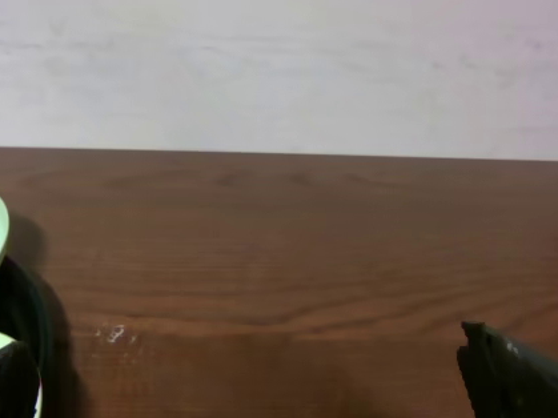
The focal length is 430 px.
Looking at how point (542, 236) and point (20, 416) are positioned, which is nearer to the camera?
point (20, 416)

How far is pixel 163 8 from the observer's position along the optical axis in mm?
511

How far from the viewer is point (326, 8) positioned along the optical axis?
537 millimetres

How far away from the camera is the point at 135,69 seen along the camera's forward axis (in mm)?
544

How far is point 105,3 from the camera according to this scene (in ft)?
1.636

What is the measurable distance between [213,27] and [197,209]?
0.233 meters

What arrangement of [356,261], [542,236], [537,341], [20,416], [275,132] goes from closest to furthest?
1. [20,416]
2. [537,341]
3. [356,261]
4. [542,236]
5. [275,132]

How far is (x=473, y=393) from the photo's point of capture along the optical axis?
0.315ft

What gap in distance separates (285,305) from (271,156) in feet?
1.002

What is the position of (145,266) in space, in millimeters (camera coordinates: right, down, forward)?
(-121, 53, 383)

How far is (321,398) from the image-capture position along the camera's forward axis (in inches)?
11.23

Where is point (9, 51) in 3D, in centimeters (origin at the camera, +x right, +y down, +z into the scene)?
(-33.8, -19.9, 51.0)

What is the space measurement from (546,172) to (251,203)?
17.33 inches

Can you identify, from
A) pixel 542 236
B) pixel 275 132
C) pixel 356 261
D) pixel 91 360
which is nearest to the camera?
pixel 91 360

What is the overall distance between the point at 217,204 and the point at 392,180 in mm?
240

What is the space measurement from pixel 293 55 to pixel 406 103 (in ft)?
0.567

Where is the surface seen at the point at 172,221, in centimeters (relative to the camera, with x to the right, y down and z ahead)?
(-11.4, 1.4, 45.1)

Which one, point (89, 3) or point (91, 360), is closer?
point (91, 360)

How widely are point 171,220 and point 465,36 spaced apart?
440 mm

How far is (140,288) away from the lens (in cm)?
35.7

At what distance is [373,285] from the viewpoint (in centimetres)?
39.1

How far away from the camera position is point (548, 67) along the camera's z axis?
0.610 m

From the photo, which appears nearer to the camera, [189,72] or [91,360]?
[91,360]
